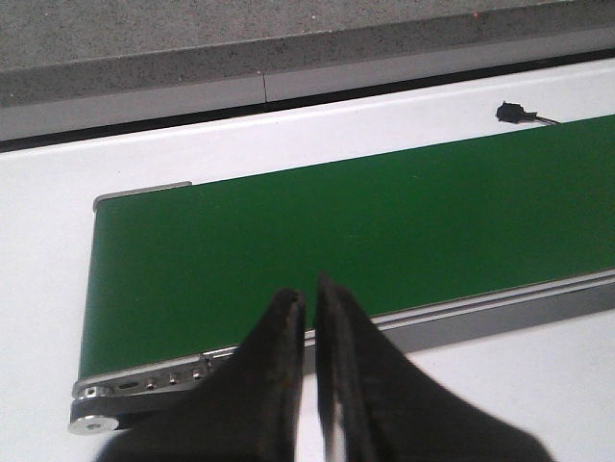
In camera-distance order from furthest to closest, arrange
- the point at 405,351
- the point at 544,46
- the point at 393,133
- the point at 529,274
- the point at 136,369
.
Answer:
the point at 544,46 > the point at 393,133 > the point at 405,351 > the point at 529,274 > the point at 136,369

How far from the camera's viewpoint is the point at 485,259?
0.341 meters

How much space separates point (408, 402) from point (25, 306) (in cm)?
42.3

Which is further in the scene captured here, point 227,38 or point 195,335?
point 227,38

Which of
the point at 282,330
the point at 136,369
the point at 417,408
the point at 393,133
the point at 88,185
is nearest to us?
the point at 417,408

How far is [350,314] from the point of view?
0.096 m

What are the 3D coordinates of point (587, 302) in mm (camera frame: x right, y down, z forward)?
(214, 71, 365)

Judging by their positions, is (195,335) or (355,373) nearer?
(355,373)

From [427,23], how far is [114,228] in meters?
0.382

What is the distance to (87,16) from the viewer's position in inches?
20.59

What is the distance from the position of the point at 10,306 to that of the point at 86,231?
89mm

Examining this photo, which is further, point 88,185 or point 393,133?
point 393,133

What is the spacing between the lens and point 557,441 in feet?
1.063

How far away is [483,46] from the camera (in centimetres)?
56.3

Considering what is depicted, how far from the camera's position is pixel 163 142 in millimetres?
531

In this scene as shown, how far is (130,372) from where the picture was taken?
293 mm

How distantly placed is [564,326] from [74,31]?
546 millimetres

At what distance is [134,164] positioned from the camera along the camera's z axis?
510 millimetres

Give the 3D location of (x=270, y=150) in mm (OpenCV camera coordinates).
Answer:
(-42, -65, 521)

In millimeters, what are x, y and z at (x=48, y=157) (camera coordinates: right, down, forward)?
(-284, -57, 519)

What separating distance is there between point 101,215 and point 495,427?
36.8 centimetres

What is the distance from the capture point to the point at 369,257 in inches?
13.57

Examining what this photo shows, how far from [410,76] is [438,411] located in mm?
558
